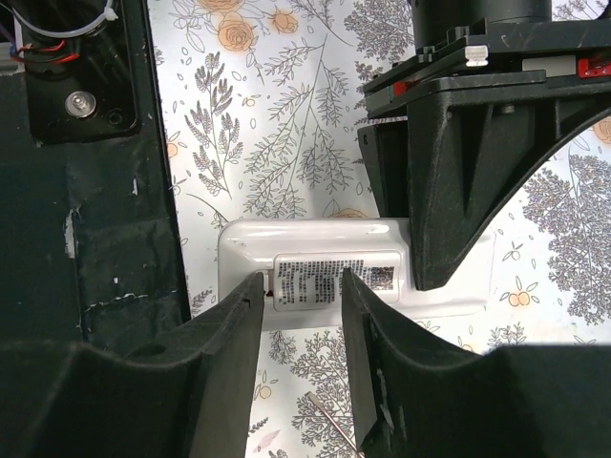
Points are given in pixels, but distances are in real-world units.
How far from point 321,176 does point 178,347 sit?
0.676 feet

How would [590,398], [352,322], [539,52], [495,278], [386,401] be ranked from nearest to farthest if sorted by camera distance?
[590,398]
[386,401]
[352,322]
[539,52]
[495,278]

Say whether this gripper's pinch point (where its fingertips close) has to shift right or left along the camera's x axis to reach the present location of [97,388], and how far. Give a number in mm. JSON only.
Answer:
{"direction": "left", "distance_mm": 20}

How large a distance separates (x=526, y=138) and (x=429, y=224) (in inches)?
2.26

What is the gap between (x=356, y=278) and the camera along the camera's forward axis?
0.135 m

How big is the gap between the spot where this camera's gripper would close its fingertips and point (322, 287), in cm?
1.0

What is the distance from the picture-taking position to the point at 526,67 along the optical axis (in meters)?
0.148

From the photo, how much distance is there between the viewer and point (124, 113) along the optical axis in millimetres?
258

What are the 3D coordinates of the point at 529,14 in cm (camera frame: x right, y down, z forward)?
(8.8, -8.6, 14.6)

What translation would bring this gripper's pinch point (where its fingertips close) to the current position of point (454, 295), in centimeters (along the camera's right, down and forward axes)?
(7.1, 1.0, 2.6)

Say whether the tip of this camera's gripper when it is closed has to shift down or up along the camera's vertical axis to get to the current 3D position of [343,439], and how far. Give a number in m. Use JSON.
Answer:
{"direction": "down", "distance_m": 0.112}

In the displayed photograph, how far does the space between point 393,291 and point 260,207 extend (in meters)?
0.125

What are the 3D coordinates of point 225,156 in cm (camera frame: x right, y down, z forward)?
(-5.6, -5.3, 26.3)

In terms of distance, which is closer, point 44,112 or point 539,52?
point 539,52

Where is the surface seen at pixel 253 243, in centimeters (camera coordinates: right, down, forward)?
(-2.0, 0.4, 14.7)

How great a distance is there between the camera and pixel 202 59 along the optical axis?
27.5 centimetres

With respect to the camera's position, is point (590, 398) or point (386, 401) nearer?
point (590, 398)

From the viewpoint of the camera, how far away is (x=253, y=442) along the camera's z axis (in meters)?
0.231

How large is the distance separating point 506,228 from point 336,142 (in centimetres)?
14.1

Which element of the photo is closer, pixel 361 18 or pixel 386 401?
pixel 386 401

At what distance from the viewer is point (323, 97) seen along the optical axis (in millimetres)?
280

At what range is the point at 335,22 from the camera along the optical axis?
0.293 m

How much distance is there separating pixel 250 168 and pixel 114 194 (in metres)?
0.094

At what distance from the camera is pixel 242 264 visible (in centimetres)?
14.7

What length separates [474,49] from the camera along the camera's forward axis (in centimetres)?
12.5

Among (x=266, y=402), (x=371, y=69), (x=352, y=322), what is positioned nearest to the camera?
(x=352, y=322)

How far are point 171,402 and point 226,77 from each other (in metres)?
0.264
